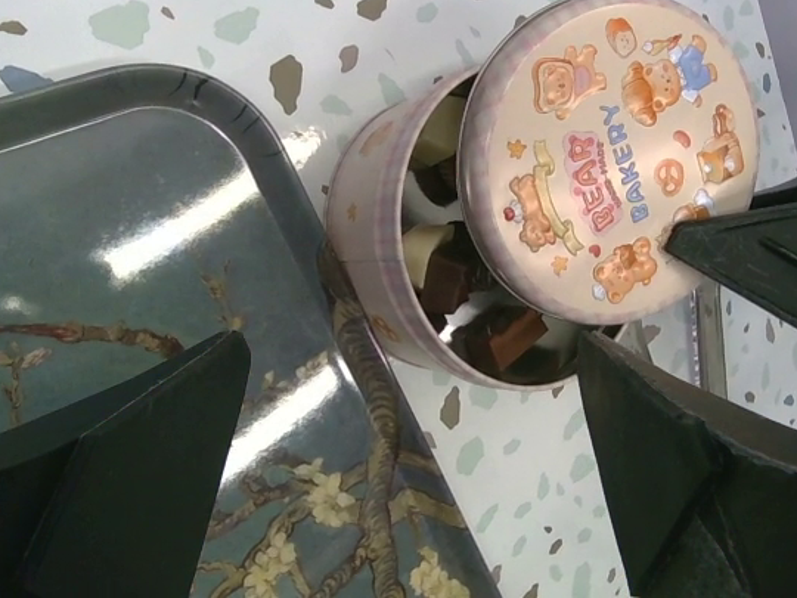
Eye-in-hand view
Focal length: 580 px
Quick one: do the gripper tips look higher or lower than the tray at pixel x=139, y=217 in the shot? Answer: lower
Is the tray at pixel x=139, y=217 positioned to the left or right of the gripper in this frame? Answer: left
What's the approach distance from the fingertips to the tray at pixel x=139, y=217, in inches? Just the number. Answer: 2.6
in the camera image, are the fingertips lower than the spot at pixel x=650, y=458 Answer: no
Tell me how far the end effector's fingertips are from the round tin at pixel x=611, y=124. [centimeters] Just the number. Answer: 12.6
